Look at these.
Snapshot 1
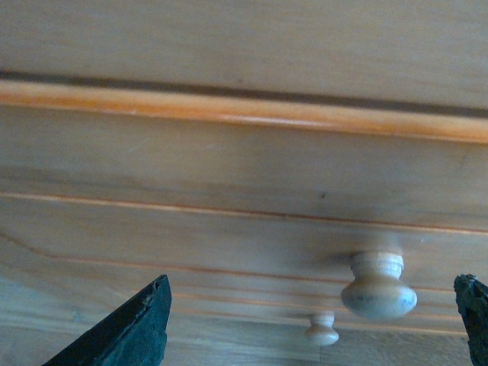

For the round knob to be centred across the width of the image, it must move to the left.
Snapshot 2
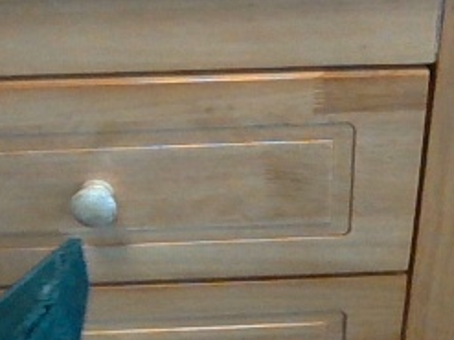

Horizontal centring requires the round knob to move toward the right.
